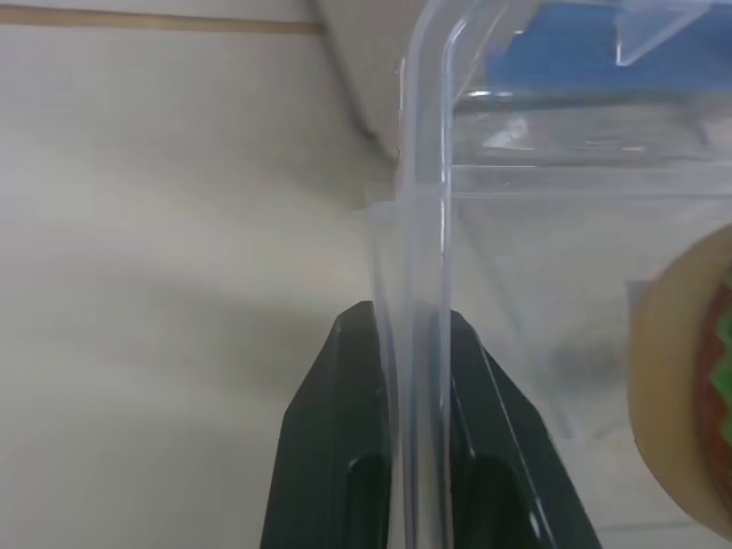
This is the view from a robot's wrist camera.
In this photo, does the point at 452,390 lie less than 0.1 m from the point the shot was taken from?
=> Yes.
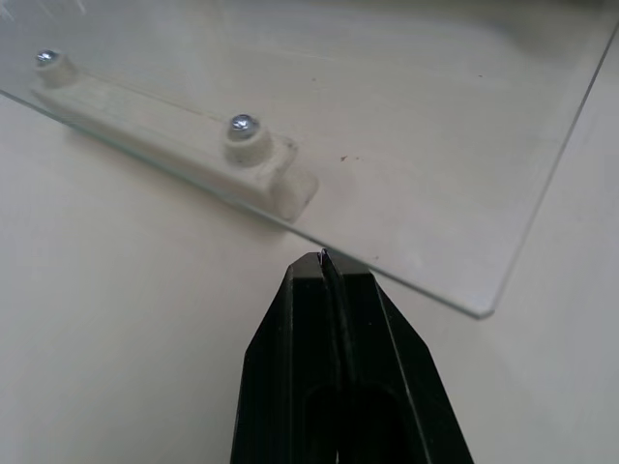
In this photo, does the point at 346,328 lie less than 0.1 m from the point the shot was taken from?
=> Yes.
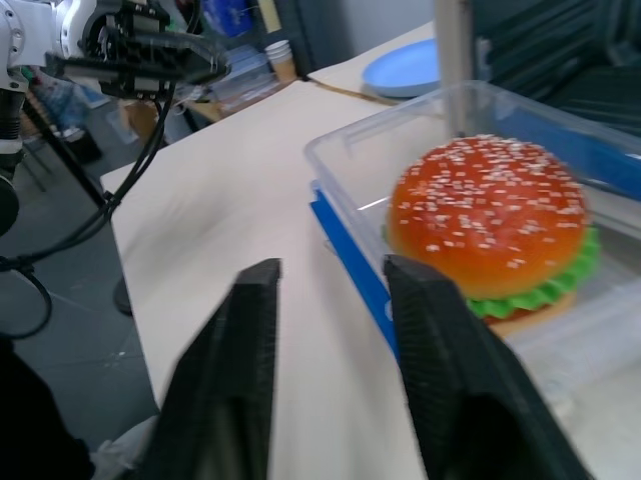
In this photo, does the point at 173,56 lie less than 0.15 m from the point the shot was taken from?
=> No.
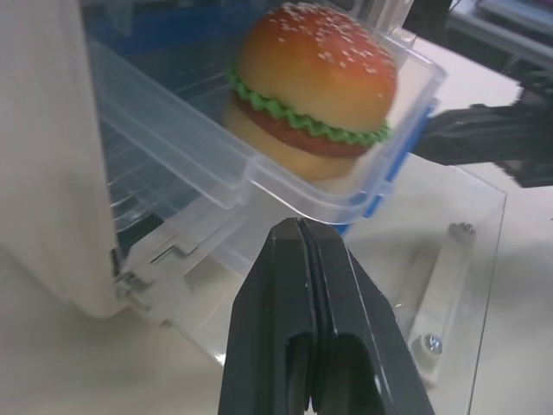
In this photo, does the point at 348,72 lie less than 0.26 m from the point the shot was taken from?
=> Yes.
